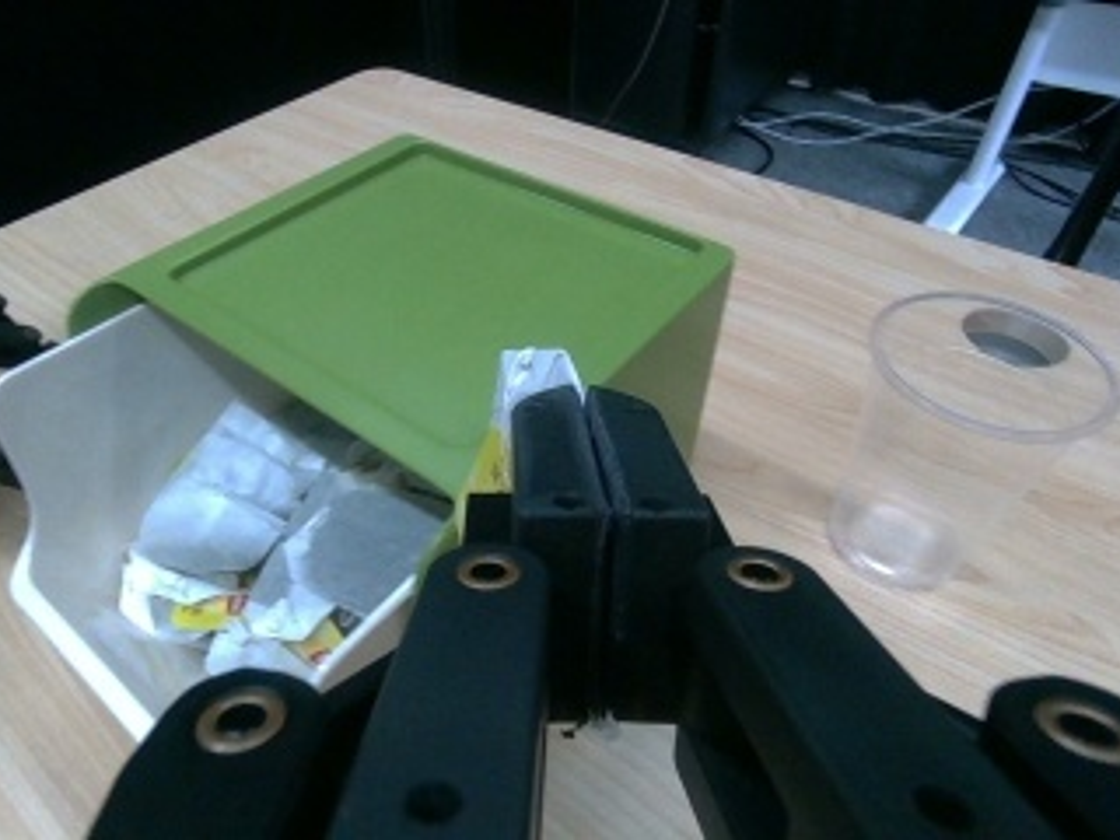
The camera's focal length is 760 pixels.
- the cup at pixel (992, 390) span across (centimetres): 7
